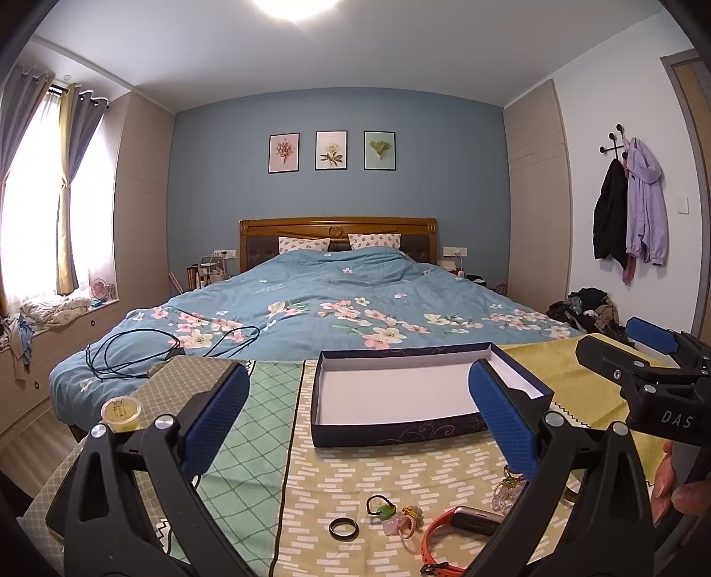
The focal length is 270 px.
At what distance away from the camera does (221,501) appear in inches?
6.15

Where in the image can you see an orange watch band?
[449,535]

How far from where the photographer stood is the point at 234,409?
8.9 cm

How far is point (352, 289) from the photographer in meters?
1.263

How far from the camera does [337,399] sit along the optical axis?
0.341 metres

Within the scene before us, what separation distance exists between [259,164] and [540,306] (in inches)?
114.40

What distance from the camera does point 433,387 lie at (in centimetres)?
36.3

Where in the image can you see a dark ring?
(343, 529)

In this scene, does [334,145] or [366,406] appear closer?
[366,406]

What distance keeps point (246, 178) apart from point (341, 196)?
3.105 ft

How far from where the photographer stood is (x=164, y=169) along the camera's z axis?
7.102ft

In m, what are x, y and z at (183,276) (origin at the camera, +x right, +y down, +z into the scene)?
(-1.857, -0.104, 2.477)

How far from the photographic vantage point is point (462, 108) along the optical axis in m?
2.268

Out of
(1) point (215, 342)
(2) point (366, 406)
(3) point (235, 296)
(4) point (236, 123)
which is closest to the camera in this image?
(2) point (366, 406)

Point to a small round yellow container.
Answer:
(121, 412)

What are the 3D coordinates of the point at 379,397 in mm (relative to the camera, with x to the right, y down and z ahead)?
(29, 149, 345)

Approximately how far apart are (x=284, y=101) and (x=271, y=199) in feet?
3.422

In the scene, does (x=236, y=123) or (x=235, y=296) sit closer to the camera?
(x=235, y=296)

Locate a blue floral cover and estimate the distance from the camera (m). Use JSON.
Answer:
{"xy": [333, 311], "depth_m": 0.865}

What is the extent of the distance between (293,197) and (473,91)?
212.7cm

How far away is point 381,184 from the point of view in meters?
2.398
